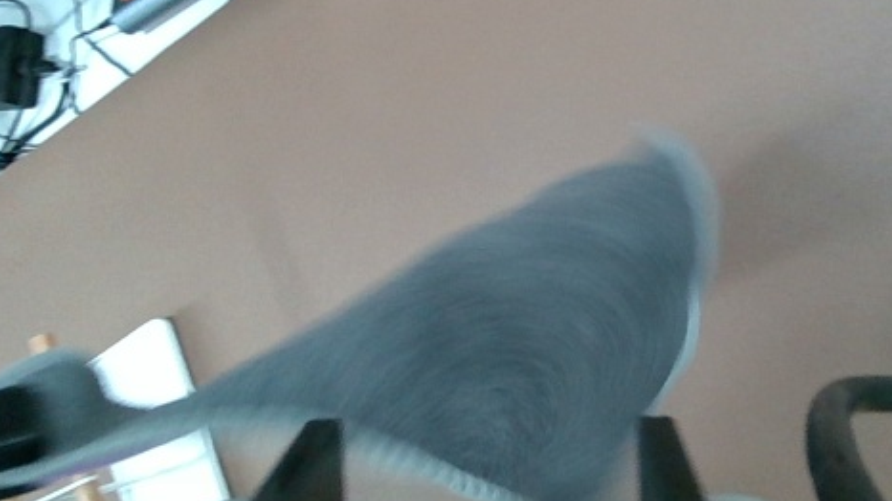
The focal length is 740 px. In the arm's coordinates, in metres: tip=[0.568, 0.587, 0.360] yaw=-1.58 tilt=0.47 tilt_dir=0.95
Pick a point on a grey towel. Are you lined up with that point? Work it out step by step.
Grey towel: at (502, 370)
Spot straight below the gripper: (574, 403)
Offset right in the image ≈ -0.015 m
Offset up in the image ≈ 0.011 m
Image right, in the arm's axes = (cos(yaw), sin(yaw)) = (cos(-1.58), sin(-1.58)) = (-0.009, -1.000)
Image up, in the arm's axes = (-sin(yaw), cos(yaw)) = (1.000, -0.009)
Move = offset right · image right + offset up · image up = -0.015 · (-0.009, -1.000) + 0.011 · (1.000, -0.009) = (0.011, 0.015) m
Goal = tip + move = (0.568, 0.587) + (0.011, 0.015) = (0.579, 0.602) m
Distance to move = √(0.011² + 0.015²) = 0.019 m
Lined up (within 0.02 m)? 0.019 < 0.02, so yes
